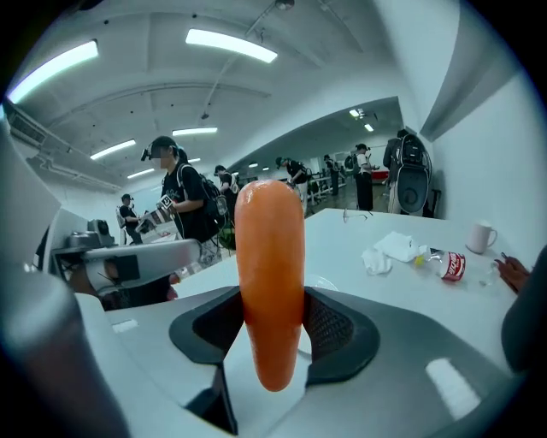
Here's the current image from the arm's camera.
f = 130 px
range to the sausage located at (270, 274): 7.4 centimetres
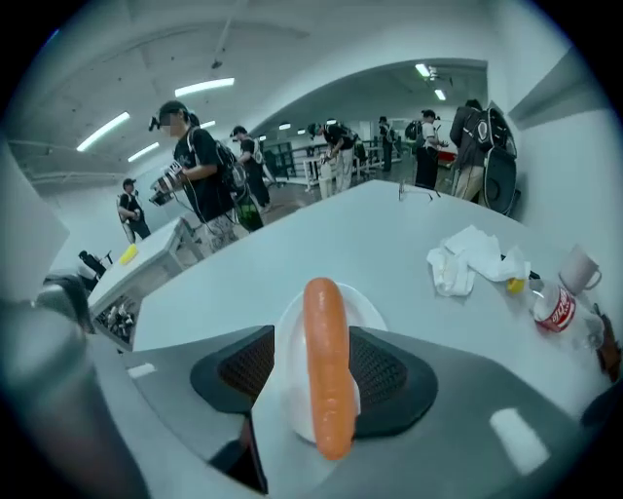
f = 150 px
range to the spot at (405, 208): 37.0 centimetres
